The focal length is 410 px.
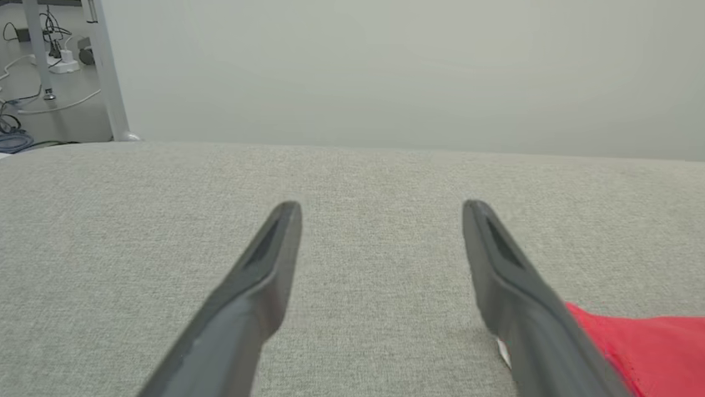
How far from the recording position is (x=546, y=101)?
2.235 ft

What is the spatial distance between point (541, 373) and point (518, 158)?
44.1cm

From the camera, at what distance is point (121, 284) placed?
0.261m

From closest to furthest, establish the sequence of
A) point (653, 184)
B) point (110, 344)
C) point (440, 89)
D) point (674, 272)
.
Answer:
point (110, 344) → point (674, 272) → point (653, 184) → point (440, 89)

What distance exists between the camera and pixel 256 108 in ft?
2.220

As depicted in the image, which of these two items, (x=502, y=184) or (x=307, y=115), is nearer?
(x=502, y=184)

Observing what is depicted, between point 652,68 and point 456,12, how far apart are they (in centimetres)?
35.7

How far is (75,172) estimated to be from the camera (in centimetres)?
37.9

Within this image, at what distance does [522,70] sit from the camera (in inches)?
25.55

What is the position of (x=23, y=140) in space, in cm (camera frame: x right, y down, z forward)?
(-93.2, -16.5, 114.6)

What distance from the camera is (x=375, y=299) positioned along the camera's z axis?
26.1cm

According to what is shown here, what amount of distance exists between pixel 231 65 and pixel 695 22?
741 mm

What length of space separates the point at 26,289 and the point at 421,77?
569 mm

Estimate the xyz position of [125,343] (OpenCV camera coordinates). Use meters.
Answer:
(-0.125, 0.080, 0.227)

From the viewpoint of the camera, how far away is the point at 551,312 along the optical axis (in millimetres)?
71

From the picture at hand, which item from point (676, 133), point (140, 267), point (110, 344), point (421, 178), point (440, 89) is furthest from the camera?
point (676, 133)

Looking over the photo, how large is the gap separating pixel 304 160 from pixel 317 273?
0.170 m

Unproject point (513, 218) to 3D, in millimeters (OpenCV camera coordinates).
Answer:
(137, 16, 341)

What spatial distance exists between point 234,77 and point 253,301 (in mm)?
630

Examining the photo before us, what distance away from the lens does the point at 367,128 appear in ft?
2.307

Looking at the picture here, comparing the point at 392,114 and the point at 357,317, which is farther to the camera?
the point at 392,114

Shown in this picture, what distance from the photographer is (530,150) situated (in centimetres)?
73.6

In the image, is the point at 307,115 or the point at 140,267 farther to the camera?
the point at 307,115
